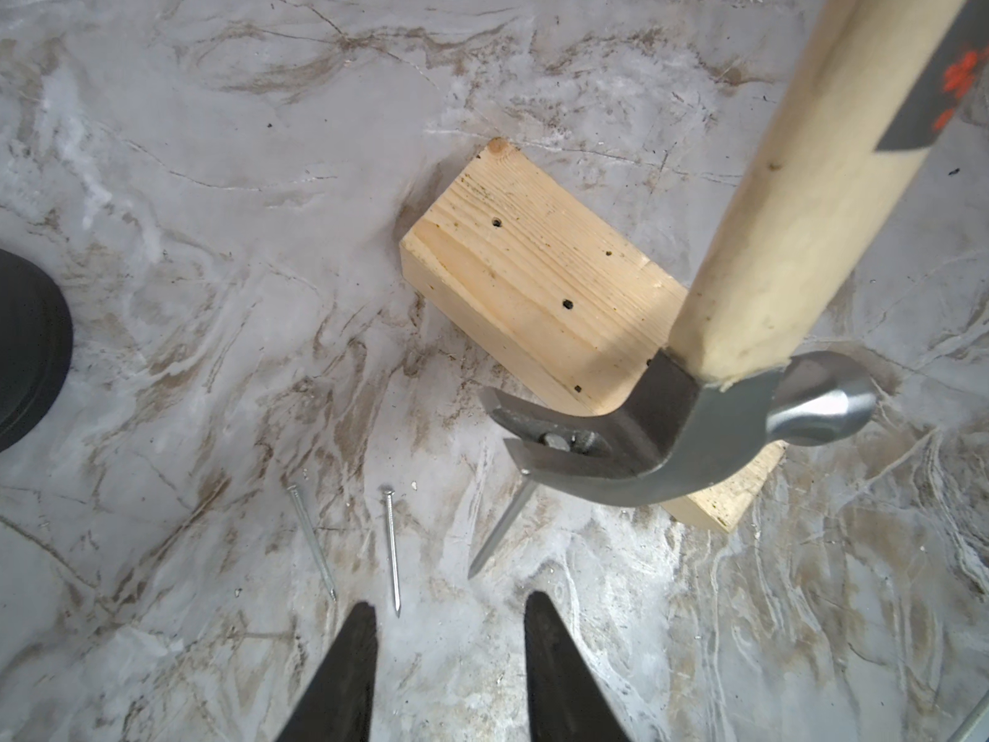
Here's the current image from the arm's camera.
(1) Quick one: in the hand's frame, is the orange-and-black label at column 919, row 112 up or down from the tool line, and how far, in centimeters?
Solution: Up by 9.5 centimeters
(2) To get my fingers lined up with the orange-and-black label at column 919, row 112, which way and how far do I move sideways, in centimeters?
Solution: Right by 8.7 centimeters
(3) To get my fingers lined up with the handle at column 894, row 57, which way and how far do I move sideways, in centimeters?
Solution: Right by 7.8 centimeters
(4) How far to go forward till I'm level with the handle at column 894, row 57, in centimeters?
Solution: 2.5 centimeters
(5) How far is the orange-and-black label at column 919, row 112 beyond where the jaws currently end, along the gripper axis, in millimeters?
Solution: 26 millimeters
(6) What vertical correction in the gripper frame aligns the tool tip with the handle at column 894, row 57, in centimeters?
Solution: Up by 10.3 centimeters
